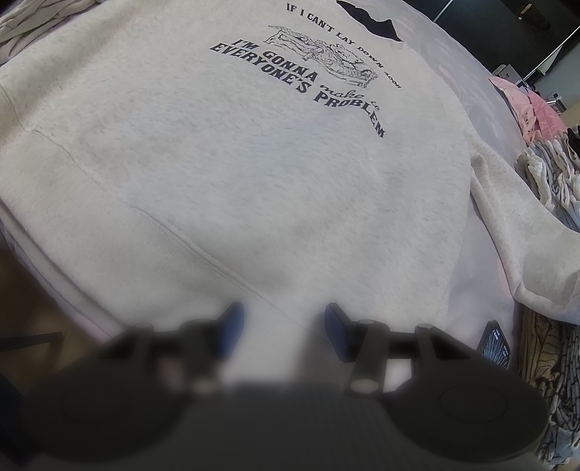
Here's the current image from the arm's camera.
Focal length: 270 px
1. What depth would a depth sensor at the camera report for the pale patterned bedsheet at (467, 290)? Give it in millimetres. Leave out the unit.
249
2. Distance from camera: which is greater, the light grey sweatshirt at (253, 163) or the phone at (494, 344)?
phone
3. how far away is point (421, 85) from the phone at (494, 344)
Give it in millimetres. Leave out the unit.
379
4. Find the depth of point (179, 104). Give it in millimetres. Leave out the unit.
185
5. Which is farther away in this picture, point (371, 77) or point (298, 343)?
point (371, 77)
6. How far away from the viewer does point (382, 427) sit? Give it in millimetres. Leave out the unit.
42
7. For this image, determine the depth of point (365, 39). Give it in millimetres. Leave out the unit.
332
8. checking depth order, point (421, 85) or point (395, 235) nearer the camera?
point (395, 235)
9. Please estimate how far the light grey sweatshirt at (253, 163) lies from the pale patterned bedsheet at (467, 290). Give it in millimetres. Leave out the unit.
256
